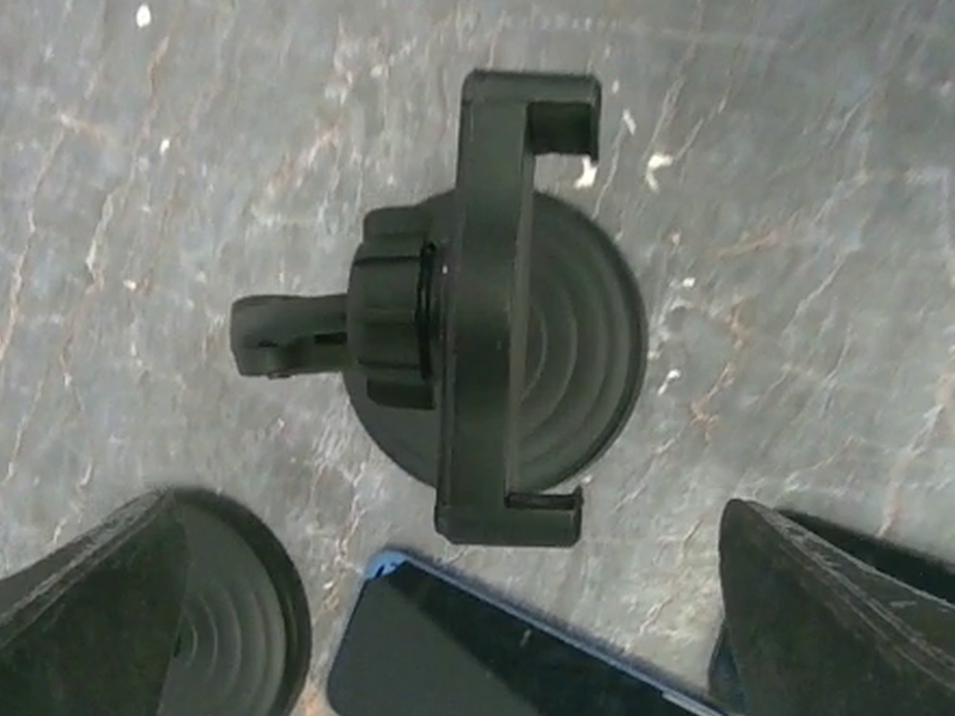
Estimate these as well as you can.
Query: Along the tool's pointing axis, how far past the tip is the black phone stand at (480, 337)? Roughly is fine.
Result: 2 cm
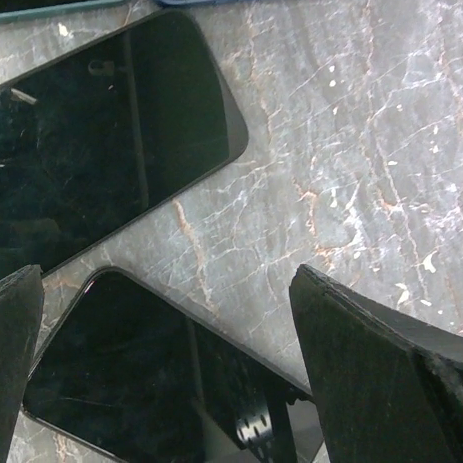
Query: Along the tool's pointing axis, how far past the tip is the slim black phone at (3, 185)? Roughly is fine.
Result: 3 cm
